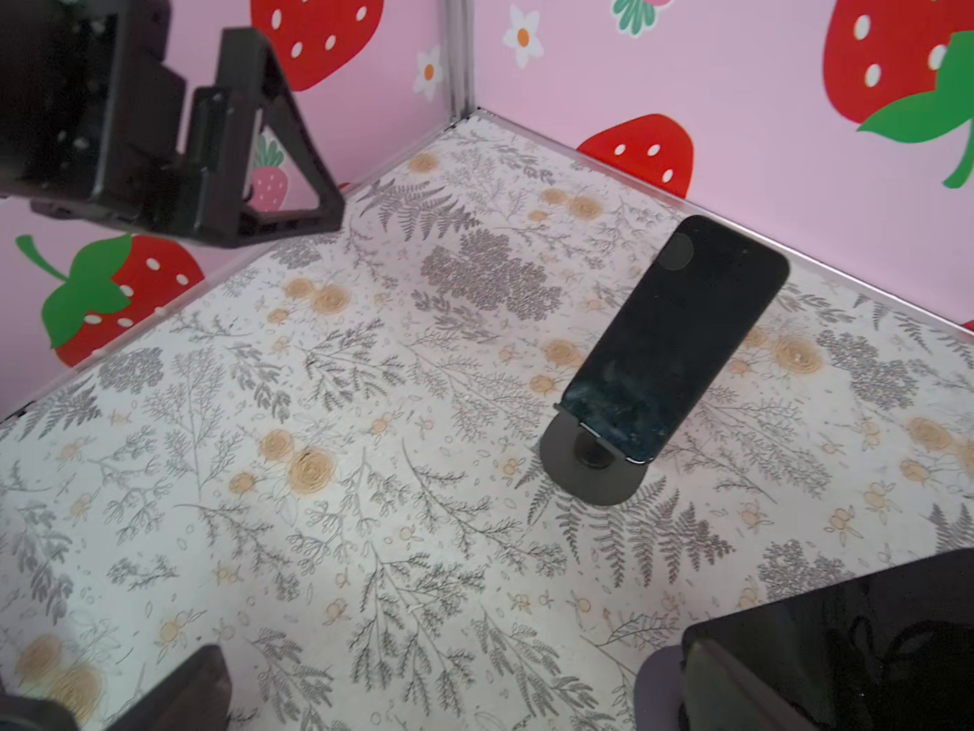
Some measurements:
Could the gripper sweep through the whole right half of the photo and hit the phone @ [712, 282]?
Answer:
Yes.
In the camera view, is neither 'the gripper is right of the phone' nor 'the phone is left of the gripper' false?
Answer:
No.
